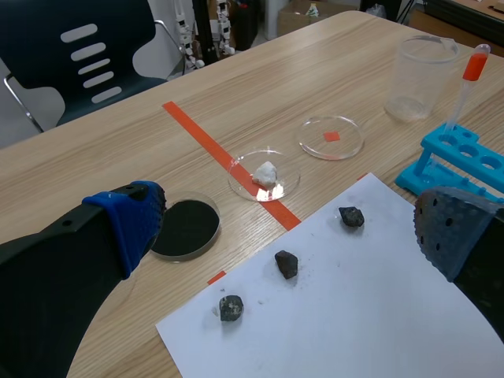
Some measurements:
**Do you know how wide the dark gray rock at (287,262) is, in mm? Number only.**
20

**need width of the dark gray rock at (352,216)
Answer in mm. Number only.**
22

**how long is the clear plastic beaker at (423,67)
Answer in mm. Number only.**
116

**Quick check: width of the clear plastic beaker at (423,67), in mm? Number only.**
69

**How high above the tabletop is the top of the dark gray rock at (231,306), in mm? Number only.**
25

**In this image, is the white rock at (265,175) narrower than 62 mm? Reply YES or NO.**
YES

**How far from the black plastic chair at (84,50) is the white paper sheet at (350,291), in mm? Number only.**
1046

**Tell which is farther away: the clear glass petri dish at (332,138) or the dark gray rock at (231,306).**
clear glass petri dish

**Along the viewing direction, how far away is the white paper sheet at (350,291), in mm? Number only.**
293

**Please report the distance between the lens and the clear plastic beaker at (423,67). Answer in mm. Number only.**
398

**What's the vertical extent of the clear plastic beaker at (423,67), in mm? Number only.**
92

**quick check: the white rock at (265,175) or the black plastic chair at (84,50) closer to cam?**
white rock

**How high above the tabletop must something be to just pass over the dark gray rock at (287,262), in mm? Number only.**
20

